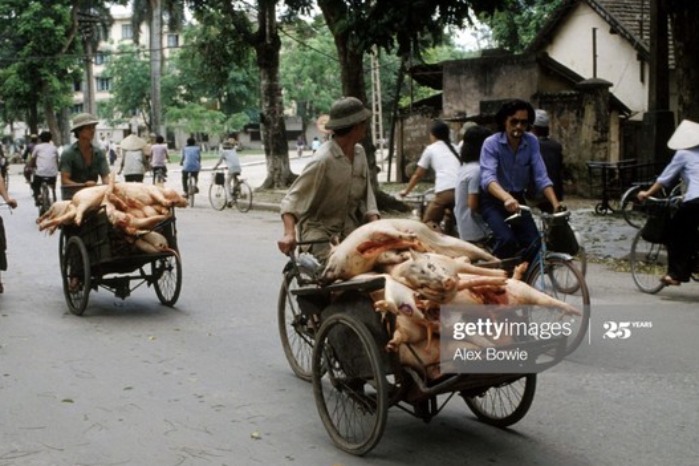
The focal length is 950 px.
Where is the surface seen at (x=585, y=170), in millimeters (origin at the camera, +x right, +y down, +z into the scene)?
(5655, -1494, 22843)

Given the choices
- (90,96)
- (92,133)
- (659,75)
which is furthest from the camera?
(90,96)

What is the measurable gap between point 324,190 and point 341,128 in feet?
1.41

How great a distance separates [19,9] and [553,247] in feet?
142

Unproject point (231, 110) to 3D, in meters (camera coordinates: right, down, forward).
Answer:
(-9.01, -9.31, 72.26)

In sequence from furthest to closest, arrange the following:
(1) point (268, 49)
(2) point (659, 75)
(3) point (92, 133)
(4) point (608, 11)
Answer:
(4) point (608, 11)
(1) point (268, 49)
(2) point (659, 75)
(3) point (92, 133)

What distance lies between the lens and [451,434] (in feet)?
16.7

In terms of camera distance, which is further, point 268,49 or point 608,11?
point 608,11

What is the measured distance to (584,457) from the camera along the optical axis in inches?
187

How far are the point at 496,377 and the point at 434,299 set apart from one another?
515 mm

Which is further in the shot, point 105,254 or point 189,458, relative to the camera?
point 105,254

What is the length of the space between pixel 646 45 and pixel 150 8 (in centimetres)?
2464

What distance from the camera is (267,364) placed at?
6773 mm

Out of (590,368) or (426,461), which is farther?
(590,368)

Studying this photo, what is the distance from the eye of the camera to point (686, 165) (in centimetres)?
914

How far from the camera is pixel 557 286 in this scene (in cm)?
678

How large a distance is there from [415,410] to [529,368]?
0.67 m

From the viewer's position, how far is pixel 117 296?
29.4 ft

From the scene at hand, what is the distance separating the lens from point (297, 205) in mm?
5896

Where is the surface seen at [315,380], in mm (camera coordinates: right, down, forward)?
(-181, 773, 4996)

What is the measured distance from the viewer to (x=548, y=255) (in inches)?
273

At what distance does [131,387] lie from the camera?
6.13 meters

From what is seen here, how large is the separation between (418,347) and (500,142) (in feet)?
10.6
